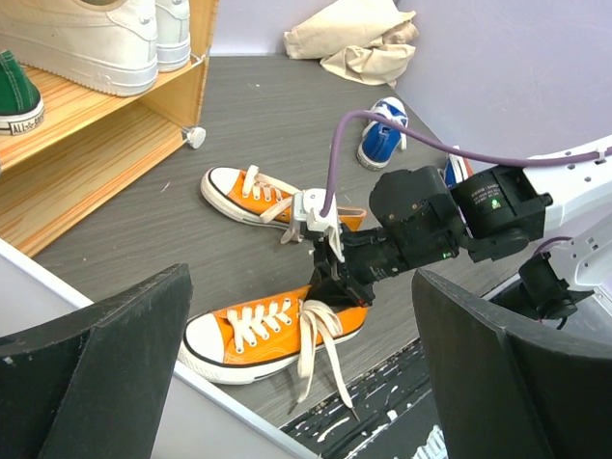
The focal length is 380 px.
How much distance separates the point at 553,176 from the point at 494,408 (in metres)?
0.326

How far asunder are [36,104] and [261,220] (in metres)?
0.302

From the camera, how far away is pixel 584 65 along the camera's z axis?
71.6 centimetres

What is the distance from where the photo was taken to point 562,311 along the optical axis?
1.769 ft

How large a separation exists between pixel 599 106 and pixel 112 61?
829mm

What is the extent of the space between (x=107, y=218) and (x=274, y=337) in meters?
0.279

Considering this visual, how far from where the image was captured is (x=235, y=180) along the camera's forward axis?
22.11 inches

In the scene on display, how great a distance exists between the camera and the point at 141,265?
1.592 feet

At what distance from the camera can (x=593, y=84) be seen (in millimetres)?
713

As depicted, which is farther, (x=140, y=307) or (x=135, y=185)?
(x=135, y=185)

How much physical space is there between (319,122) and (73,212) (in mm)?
503

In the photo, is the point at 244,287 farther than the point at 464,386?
Yes

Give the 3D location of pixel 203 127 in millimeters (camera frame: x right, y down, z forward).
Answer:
(-183, -181, 673)

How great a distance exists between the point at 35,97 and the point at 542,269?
66.0 centimetres

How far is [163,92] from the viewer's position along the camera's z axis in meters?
0.596

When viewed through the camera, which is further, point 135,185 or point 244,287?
point 135,185

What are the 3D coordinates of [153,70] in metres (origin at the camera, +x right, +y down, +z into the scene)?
(-0.179, -0.185, 0.440)

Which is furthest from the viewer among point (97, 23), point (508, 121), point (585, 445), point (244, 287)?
point (508, 121)

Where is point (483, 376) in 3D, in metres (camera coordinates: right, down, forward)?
(0.043, 0.036, 0.091)

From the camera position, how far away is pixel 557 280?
52.8 cm

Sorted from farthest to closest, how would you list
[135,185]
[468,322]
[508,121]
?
[508,121], [135,185], [468,322]

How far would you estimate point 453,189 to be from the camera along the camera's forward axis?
1.169 ft

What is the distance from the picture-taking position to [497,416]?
0.085 metres
